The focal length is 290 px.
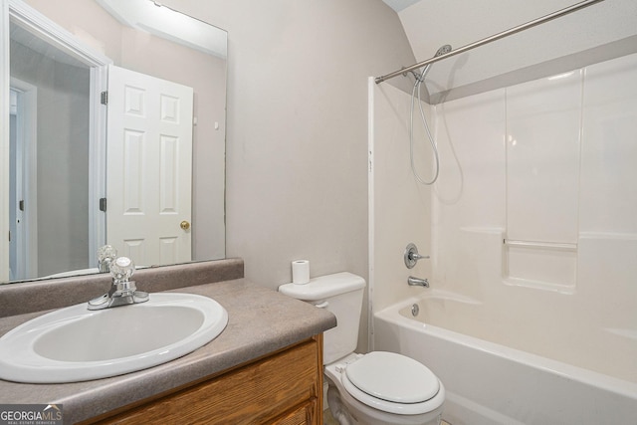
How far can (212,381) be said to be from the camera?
1.99ft

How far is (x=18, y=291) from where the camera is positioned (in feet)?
2.57

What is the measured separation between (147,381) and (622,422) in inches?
59.3

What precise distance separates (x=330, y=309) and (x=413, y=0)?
202 cm

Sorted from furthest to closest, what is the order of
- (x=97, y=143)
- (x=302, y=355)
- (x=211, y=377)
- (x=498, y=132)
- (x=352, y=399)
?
(x=498, y=132)
(x=352, y=399)
(x=97, y=143)
(x=302, y=355)
(x=211, y=377)

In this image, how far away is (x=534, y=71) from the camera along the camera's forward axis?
1880 mm

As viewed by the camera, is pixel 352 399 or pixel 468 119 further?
pixel 468 119

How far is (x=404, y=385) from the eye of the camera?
44.2 inches

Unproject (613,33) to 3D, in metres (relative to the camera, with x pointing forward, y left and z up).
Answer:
(1.59, -1.63, 0.99)

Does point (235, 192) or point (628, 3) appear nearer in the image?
point (235, 192)

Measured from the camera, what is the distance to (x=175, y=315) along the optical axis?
33.5 inches

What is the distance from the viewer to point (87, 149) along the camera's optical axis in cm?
93

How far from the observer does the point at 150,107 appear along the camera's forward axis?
105 centimetres

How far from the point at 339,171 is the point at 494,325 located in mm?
1498

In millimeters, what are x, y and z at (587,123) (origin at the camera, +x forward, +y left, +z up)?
(1696, -1585, 522)

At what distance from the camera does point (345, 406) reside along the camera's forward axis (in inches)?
50.1

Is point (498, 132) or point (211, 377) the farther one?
point (498, 132)

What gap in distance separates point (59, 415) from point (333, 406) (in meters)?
1.24

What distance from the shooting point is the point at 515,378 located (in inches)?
48.5

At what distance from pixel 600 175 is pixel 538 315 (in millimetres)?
904

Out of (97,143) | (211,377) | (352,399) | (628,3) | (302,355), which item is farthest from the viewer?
(628,3)

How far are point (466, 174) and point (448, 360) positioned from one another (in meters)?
1.36

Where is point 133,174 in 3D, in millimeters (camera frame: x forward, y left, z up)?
(1016, 651, 133)
